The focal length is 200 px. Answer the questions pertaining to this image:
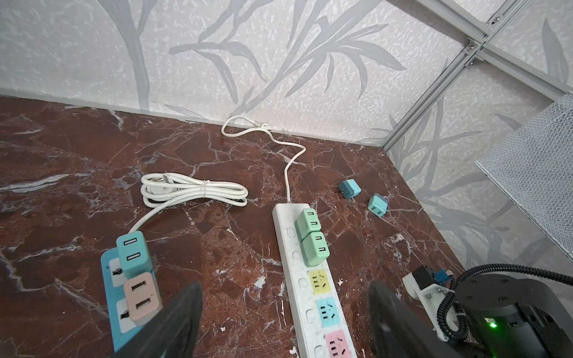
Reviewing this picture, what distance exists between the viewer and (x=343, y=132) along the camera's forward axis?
2.382 ft

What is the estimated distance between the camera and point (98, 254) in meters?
0.280

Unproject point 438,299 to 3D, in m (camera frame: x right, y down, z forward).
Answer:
(0.225, 0.167, 0.295)

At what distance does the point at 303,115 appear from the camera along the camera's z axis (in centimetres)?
62.4

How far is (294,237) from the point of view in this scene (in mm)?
373

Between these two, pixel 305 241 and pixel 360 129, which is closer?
pixel 305 241

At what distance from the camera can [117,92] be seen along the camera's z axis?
1.464 feet

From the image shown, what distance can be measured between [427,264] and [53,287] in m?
0.689

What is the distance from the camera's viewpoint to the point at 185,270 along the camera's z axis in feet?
1.002

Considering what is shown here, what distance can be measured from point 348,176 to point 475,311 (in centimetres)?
41.7

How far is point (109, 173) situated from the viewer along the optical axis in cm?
35.2

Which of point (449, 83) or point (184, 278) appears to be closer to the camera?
point (184, 278)

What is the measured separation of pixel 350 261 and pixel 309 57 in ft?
1.498

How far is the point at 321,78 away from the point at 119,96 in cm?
49.0

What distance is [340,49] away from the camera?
50.4 centimetres

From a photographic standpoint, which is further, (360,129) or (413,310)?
(360,129)

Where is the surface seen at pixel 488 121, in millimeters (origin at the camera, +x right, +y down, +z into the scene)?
(558, -144, 551)
